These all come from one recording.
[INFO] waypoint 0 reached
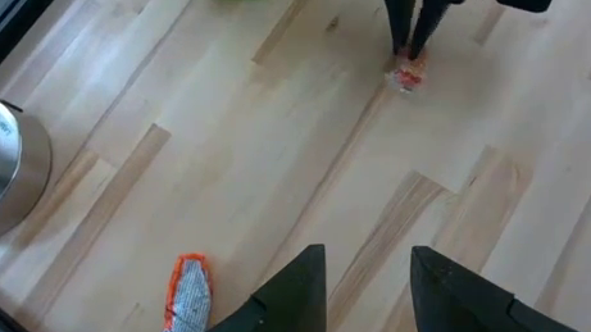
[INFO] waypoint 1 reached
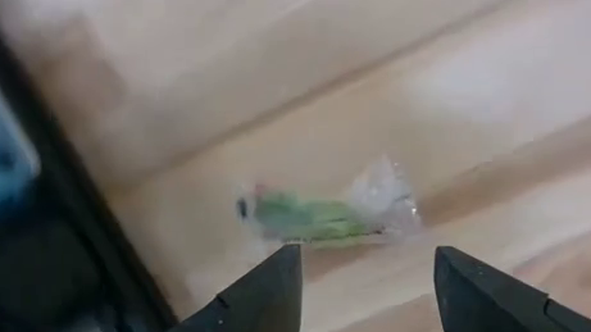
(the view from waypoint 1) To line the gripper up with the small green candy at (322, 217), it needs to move 1.4 cm left.
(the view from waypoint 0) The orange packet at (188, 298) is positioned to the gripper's left.
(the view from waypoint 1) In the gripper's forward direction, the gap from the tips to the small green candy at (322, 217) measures 6.6 cm.
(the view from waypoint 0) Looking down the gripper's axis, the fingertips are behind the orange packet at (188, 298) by 16.9 cm.
